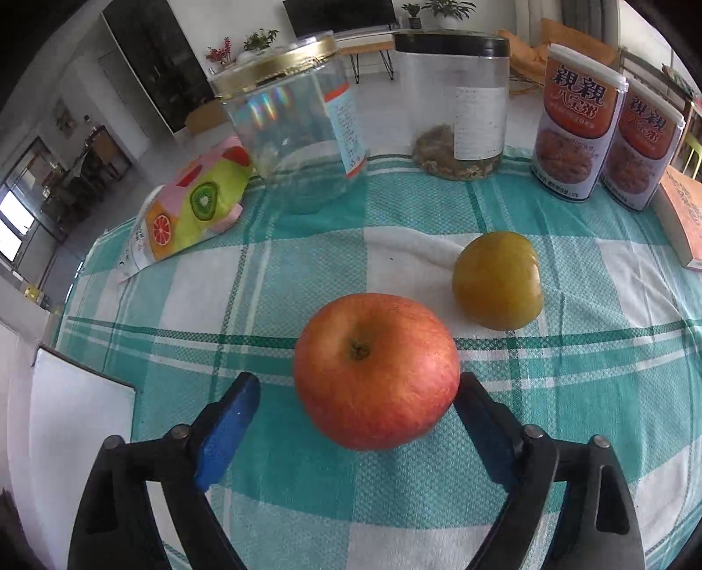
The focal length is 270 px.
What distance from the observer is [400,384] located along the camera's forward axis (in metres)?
0.074

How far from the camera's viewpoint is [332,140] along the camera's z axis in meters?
0.153

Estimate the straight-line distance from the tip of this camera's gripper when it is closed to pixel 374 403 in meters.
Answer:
0.056

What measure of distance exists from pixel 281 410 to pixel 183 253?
0.579 ft

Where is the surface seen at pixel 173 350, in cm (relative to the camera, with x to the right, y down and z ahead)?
(-13.5, 3.7, 16.6)

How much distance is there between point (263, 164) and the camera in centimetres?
16.4

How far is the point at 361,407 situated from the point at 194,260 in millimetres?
201

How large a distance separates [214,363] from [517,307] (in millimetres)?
172

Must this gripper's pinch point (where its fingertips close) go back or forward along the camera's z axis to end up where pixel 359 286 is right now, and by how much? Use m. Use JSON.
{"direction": "forward", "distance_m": 0.027}

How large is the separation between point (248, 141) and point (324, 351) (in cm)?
15.2

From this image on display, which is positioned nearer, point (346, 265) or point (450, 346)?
point (450, 346)

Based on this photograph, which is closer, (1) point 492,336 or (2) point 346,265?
(1) point 492,336

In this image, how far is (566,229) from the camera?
0.143m

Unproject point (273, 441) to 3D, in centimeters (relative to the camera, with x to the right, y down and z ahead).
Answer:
(-4.3, 7.4, 12.6)

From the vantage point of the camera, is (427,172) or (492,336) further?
(427,172)

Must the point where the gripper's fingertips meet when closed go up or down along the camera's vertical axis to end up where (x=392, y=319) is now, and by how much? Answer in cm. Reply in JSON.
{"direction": "up", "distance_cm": 3.1}

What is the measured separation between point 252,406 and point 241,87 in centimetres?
17.3

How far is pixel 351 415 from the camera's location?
0.077 metres

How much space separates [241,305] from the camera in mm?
170

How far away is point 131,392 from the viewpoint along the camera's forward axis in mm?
153

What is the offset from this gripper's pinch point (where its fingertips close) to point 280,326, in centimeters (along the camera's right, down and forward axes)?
(-4.5, -2.2, 2.7)

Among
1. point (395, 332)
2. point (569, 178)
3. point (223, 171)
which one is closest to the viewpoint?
point (395, 332)

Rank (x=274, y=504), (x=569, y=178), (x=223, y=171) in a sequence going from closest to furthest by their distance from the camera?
(x=274, y=504) < (x=569, y=178) < (x=223, y=171)

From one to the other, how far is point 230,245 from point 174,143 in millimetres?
3184

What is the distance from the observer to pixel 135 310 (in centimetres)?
19.7

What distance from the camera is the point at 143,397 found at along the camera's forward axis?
0.504 ft

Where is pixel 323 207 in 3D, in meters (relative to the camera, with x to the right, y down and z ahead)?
(-0.024, -0.070, 0.192)
